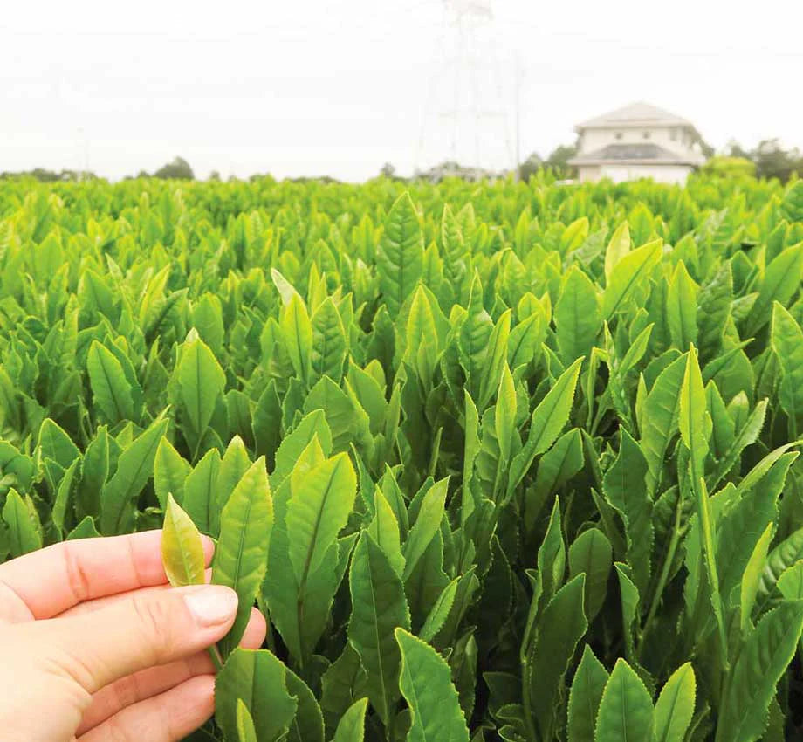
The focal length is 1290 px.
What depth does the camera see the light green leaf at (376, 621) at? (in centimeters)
44.9 centimeters.
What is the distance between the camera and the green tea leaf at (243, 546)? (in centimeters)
44.7 centimeters.
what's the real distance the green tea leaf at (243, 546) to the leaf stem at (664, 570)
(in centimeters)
16.9 centimeters.
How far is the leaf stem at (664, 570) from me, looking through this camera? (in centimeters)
50.6 centimeters.
